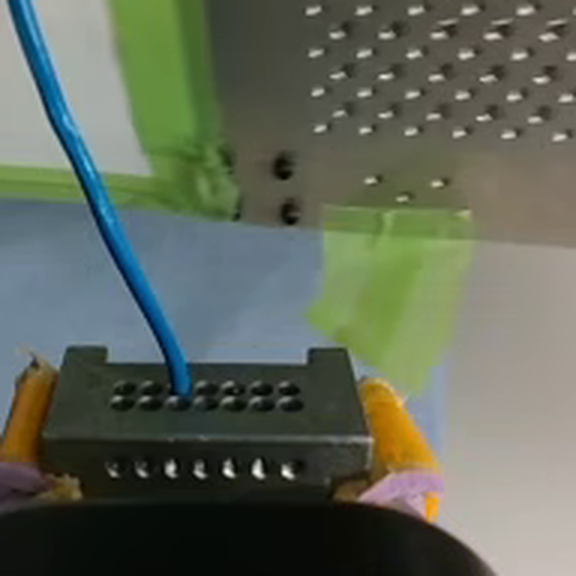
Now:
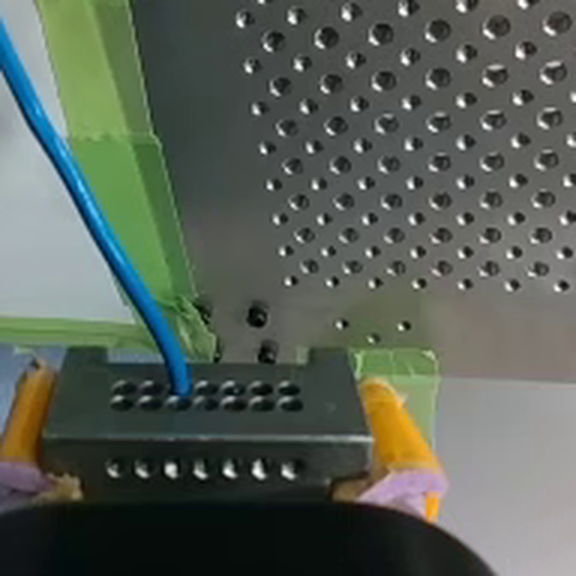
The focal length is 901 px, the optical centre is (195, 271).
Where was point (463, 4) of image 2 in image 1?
out of view
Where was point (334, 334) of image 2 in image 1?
[364, 191]
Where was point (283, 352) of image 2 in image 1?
[308, 209]
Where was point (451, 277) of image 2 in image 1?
[497, 124]
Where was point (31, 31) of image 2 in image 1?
out of view
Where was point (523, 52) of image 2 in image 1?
out of view
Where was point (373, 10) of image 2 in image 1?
out of view
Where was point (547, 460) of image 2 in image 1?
[559, 360]
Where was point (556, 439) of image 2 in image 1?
[570, 338]
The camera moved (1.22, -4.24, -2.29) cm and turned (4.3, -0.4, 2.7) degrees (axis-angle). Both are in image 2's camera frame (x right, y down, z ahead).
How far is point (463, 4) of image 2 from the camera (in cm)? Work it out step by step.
Same point in image 1: out of view, so can't triangulate
Depth ≈ 32.2 cm
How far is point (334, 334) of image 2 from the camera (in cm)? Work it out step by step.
Same point in image 1: (364, 191)
Lens distortion: small
Corrected for the turn = (364, 191) rotated by (-4.3, 0.4, -2.7) degrees = (367, 251)
Shift in y = 251 - 334 = -83 px
Pixels from centre = 251 - 271 = -20 px
Depth = (focal length * move down - pixels from centre * move ahead) / shift = (901 * (-4.24) - (-20) * (-2.29)) / (-83) = (-3820.24 - 45.8) / (-83) = -3866.04 / (-83) = 46.6 cm
